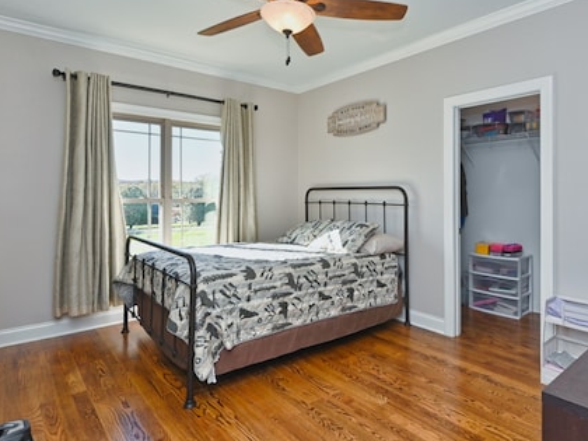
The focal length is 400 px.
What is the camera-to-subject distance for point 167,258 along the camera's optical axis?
119 inches

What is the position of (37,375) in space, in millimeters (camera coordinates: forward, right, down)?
(2806, -1711, 1032)

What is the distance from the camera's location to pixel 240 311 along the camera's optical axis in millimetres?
2596

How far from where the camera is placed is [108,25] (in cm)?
328

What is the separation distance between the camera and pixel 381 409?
2328 millimetres

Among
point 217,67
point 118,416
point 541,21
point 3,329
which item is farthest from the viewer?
point 217,67

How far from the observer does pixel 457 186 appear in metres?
3.35

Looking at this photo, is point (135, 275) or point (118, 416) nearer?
point (118, 416)

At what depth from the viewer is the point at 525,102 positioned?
13.1ft

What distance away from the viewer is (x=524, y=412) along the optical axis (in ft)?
7.35

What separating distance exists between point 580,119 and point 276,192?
10.4 feet

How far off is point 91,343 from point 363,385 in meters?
2.23

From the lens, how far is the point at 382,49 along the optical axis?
3.69 m

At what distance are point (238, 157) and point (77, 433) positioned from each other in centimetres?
290

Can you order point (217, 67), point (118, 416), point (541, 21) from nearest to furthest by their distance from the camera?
point (118, 416), point (541, 21), point (217, 67)

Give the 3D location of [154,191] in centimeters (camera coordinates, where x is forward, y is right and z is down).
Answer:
(406, -138, -30)

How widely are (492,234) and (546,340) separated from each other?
2023 millimetres

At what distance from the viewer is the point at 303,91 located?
4.99 meters

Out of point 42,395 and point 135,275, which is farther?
point 135,275

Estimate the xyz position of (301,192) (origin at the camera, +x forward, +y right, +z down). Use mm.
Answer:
(5059, 106, -363)

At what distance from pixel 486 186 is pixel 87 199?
410 centimetres

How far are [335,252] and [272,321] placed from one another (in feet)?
3.20
